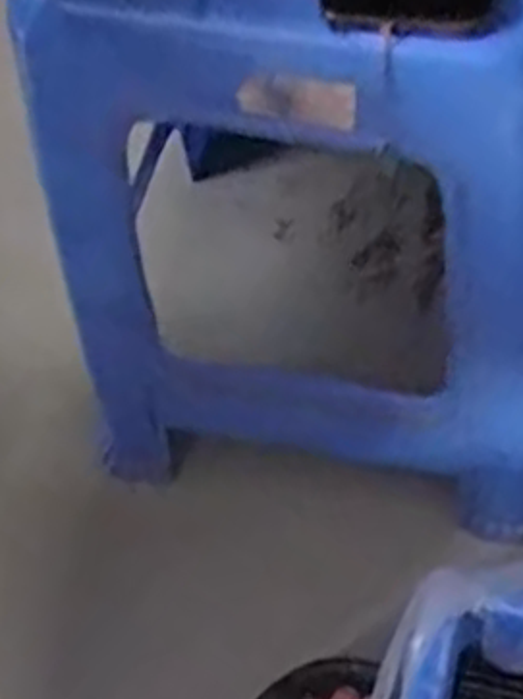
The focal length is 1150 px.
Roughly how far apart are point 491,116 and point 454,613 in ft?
1.066

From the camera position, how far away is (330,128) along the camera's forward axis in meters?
0.555

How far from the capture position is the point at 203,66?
0.547 meters

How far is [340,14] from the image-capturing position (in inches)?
20.21

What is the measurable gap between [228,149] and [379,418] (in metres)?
0.392

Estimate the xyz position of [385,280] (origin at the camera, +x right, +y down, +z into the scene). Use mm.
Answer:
(102, -56, 940)

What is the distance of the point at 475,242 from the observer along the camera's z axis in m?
0.596

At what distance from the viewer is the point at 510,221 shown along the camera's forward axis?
586mm

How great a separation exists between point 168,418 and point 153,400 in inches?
0.63

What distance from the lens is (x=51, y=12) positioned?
562 mm

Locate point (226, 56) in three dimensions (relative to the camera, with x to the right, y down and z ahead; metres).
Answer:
(-0.015, -0.134, 0.539)

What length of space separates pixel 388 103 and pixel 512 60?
0.061 m

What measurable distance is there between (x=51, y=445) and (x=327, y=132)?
43.5 cm

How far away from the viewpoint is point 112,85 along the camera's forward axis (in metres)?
0.573

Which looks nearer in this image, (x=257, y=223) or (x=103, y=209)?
(x=103, y=209)

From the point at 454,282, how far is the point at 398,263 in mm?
331

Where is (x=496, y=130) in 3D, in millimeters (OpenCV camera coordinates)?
(108, -101, 525)

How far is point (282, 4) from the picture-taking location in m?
0.529

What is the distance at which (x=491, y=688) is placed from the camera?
0.750 meters
